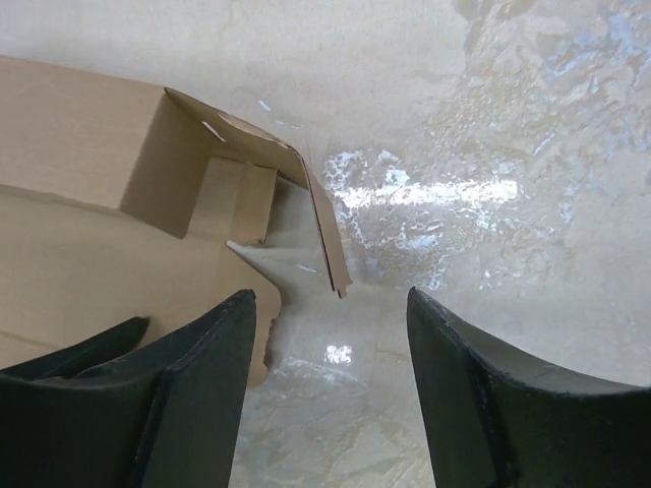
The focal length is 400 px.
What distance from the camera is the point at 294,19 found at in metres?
0.231

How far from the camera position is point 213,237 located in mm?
240

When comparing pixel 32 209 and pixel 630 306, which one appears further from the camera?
pixel 32 209

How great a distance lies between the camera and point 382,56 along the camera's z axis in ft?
0.742

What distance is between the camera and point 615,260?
0.216 metres

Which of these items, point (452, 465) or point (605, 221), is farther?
point (605, 221)

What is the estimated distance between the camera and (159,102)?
0.472 feet

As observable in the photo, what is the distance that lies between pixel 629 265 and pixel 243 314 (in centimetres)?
20.9

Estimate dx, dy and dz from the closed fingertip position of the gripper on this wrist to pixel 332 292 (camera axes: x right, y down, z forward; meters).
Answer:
(0.001, 0.007, 0.084)

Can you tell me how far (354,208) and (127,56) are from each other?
168mm

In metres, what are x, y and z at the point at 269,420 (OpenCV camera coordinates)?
(-0.039, 0.102, 0.239)

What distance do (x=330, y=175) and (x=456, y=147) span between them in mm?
72

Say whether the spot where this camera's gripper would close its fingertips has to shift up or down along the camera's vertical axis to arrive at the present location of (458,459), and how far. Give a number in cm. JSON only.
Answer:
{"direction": "down", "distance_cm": 2.9}

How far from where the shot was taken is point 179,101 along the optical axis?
150mm

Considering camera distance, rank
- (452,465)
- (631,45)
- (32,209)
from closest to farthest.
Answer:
1. (452,465)
2. (631,45)
3. (32,209)

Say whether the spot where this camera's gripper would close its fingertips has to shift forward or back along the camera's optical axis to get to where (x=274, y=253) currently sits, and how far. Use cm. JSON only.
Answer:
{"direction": "forward", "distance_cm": 8.7}

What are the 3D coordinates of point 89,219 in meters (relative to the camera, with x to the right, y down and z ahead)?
(-0.153, -0.019, 0.248)

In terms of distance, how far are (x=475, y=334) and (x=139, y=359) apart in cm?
7.7

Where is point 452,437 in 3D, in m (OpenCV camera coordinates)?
(0.028, 0.044, 0.093)

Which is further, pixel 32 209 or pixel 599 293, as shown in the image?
pixel 32 209

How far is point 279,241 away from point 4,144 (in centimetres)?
13.1

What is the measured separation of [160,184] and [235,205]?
0.077 m

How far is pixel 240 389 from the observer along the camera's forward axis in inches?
4.89

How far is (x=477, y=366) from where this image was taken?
0.258 feet

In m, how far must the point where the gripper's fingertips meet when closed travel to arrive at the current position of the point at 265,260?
0.096

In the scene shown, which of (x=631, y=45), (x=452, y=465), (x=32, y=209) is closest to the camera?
(x=452, y=465)

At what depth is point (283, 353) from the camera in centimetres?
23.7
